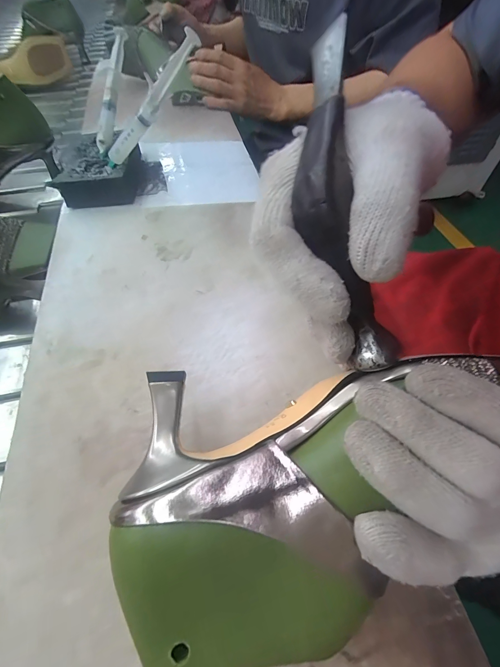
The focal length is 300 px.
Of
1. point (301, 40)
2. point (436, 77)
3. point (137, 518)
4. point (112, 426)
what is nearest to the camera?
point (137, 518)

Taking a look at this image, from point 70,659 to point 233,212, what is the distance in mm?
369

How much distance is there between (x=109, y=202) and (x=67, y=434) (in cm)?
27.3

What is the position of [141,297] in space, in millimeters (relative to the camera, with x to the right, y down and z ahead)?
(-101, -34, 284)

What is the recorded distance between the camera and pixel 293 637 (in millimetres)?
132

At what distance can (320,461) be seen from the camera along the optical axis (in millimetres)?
153

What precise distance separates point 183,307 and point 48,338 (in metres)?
0.114

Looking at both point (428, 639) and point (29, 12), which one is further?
point (29, 12)

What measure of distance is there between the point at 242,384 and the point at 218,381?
0.019 meters

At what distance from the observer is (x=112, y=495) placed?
0.192 m

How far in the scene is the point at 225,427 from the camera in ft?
0.711

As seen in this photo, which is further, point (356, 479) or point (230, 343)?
point (230, 343)

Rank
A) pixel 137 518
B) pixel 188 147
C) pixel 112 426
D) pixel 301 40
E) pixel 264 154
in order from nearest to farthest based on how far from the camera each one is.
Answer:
pixel 137 518 → pixel 112 426 → pixel 188 147 → pixel 301 40 → pixel 264 154

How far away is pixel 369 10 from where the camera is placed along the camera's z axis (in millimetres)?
481

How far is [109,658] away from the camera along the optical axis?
0.154 m

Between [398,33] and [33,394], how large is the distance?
71.8 centimetres

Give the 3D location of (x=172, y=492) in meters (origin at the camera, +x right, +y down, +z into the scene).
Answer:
(-0.035, 0.073, 0.143)

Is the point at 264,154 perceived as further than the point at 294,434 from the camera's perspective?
Yes

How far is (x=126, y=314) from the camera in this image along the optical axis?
27.3 centimetres

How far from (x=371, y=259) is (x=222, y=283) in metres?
0.184

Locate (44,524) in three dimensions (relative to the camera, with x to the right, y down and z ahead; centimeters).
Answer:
(-12.1, 11.2, 18.4)

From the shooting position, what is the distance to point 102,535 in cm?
18.0

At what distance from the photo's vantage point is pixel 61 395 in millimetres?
226
